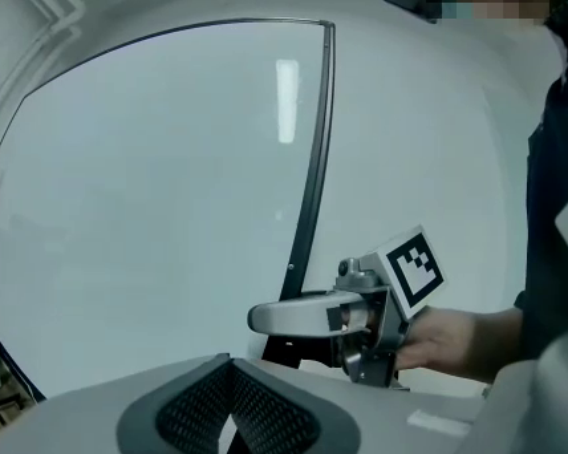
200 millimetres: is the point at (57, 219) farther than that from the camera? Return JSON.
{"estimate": true}
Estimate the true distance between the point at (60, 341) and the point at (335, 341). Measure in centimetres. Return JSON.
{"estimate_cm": 55.8}
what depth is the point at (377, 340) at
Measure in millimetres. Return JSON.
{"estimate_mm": 149}
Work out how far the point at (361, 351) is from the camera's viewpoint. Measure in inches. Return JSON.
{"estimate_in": 6.4}
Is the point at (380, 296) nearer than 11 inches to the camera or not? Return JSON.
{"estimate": true}
